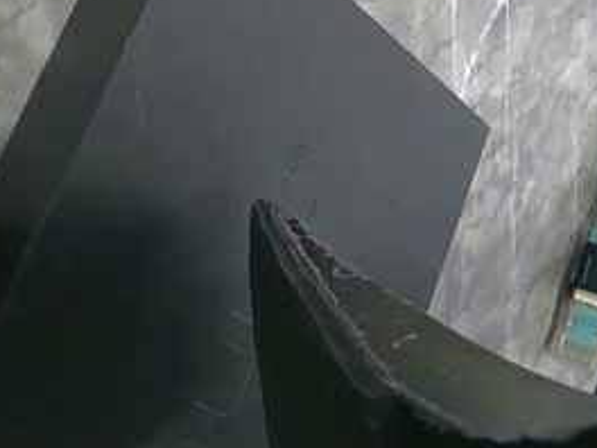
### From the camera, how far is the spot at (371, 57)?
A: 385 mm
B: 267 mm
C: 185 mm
C

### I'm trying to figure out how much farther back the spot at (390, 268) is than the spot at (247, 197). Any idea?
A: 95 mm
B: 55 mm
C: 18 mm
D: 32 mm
D

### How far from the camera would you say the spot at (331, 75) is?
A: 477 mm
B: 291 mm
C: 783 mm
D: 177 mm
D

